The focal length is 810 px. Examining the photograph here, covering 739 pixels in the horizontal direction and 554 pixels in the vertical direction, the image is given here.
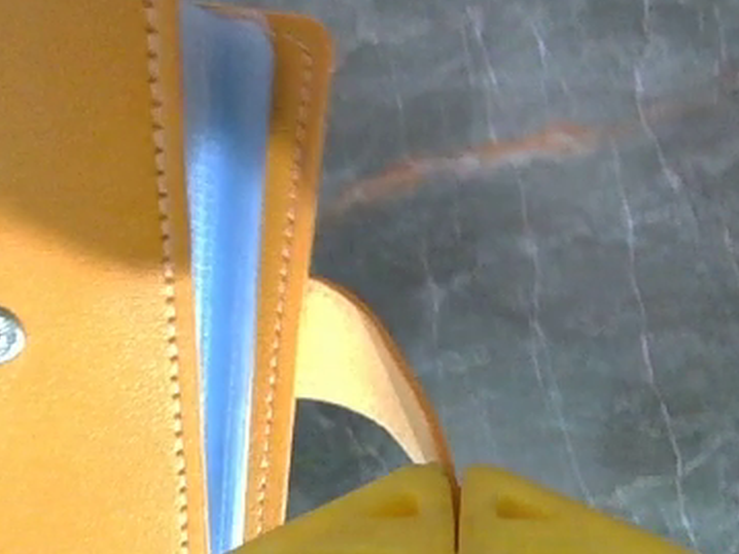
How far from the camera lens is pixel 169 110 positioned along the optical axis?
10.0 cm

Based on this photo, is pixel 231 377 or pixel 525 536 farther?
pixel 231 377

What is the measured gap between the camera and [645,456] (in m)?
0.14

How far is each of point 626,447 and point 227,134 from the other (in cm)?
8.6

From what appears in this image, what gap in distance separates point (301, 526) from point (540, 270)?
8.3 centimetres

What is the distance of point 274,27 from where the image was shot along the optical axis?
113 millimetres

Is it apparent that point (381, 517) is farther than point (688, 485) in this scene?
No

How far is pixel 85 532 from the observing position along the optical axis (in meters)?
0.12

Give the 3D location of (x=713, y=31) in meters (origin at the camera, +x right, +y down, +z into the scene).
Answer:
(0.062, -0.044, 0.135)

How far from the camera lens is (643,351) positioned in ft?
0.46

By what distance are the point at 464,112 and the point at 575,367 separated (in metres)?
0.05

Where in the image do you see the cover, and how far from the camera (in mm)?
[5, 192], 102 mm

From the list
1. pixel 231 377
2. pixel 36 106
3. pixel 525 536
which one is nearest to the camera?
pixel 525 536

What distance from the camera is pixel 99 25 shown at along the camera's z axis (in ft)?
0.31

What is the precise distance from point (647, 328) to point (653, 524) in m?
0.03

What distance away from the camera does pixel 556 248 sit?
147 millimetres

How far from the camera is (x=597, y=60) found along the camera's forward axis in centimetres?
14.5

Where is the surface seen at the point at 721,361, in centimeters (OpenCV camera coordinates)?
(6.0, 1.5, 13.3)
